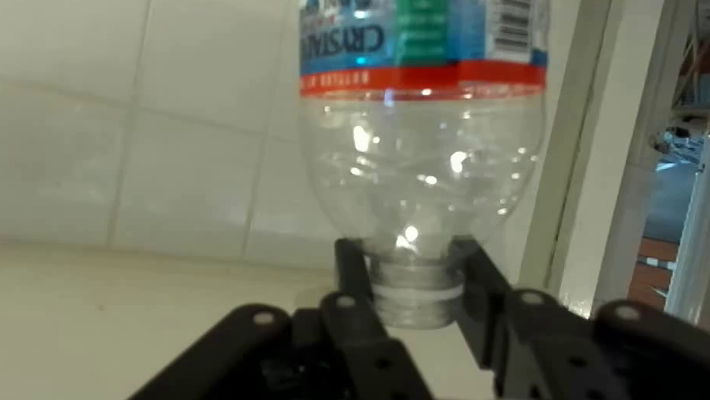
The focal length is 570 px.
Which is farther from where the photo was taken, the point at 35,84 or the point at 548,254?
the point at 548,254

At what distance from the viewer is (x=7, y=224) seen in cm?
38.4

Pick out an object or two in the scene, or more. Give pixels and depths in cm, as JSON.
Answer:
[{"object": "bottle", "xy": [424, 106], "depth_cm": 13.7}]

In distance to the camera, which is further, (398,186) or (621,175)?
(621,175)

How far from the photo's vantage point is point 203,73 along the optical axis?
44.0 cm

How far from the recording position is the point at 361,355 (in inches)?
3.91

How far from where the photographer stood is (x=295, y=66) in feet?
1.58

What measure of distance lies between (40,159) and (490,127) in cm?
35.8

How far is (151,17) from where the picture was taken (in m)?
0.41

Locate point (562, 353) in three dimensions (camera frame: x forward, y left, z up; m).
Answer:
(0.102, -0.036, -0.027)

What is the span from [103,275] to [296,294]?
0.513 feet

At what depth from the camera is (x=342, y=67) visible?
0.456 feet

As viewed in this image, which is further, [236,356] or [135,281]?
[135,281]

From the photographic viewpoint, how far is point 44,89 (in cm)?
38.3

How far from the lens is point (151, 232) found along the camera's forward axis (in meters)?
0.44

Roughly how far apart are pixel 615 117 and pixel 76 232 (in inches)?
22.95

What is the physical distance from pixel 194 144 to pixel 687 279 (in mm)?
3037

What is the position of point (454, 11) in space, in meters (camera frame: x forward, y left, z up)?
(0.132, -0.022, 0.043)
